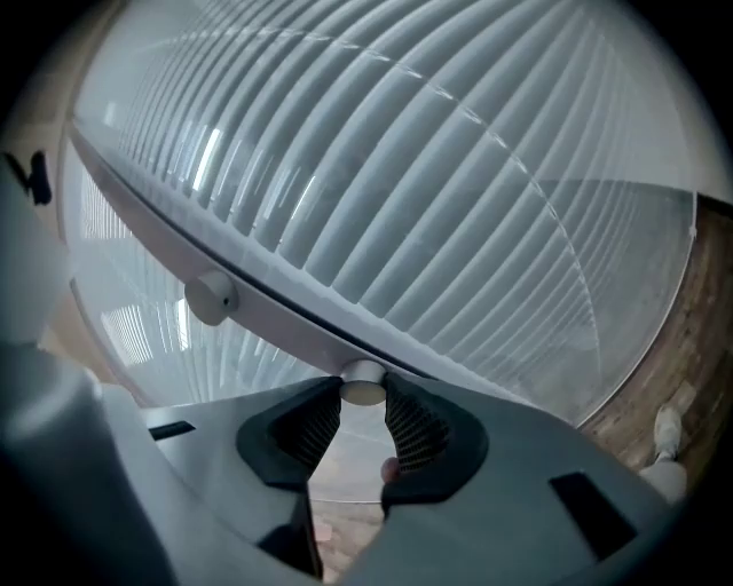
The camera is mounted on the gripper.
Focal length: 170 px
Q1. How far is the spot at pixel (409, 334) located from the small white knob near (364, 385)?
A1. Straight line: 4.7 cm.

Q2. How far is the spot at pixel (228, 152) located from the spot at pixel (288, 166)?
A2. Straight line: 5.4 cm.

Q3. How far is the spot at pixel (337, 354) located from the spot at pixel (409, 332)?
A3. Straight line: 5.3 cm.

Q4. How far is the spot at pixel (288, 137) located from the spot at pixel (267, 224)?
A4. Straight line: 5.8 cm.

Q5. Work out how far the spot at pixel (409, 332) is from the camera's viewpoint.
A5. Maybe 11.9 cm.

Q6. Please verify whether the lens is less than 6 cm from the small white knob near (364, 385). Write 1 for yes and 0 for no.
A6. 0

